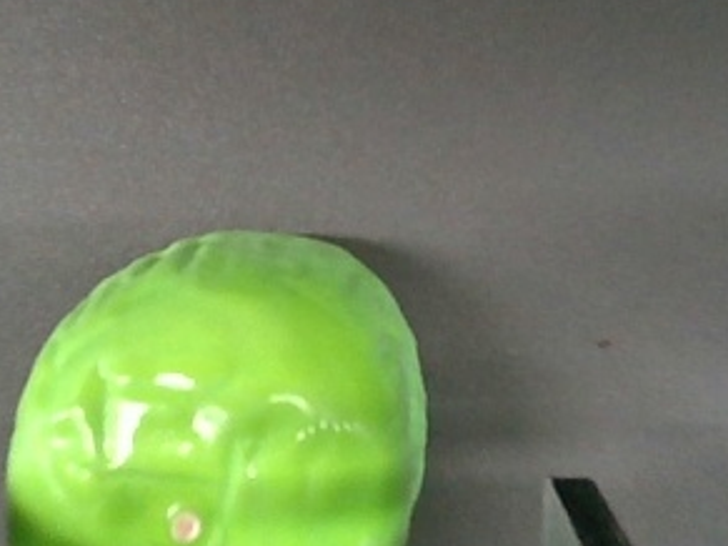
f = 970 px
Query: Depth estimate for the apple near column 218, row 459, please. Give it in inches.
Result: around 5.1in
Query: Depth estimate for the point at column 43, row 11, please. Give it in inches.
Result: around 7.5in
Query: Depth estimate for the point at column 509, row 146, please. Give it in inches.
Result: around 7.6in
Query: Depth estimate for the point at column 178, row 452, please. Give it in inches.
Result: around 5.1in
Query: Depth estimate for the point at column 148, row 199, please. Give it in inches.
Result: around 7.7in
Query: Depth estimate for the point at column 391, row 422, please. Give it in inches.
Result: around 5.5in
